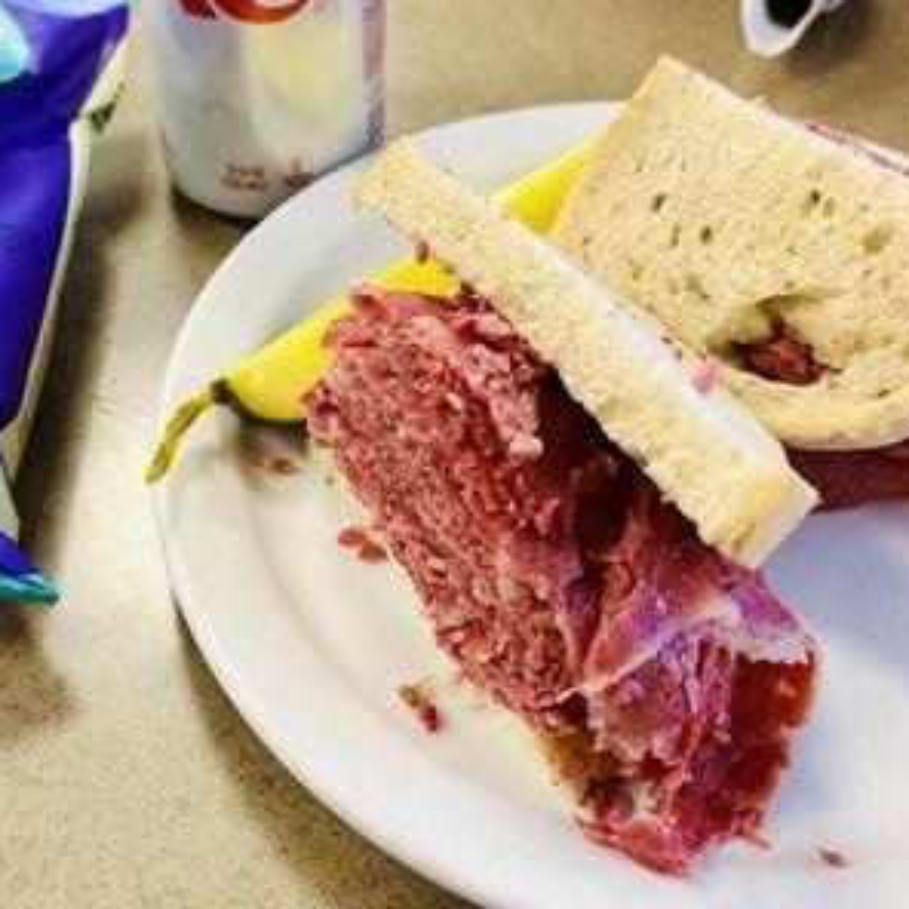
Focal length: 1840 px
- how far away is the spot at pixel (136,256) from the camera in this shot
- 0.513 m, roughly.
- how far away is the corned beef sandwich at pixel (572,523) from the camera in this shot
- 0.376 m, roughly.
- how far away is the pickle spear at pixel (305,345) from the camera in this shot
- 0.435 m, roughly.
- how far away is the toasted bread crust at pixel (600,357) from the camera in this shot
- 0.369 m, roughly.
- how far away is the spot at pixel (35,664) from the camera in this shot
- 0.410 m, roughly.
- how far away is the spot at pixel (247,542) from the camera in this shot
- 0.410 m, roughly.
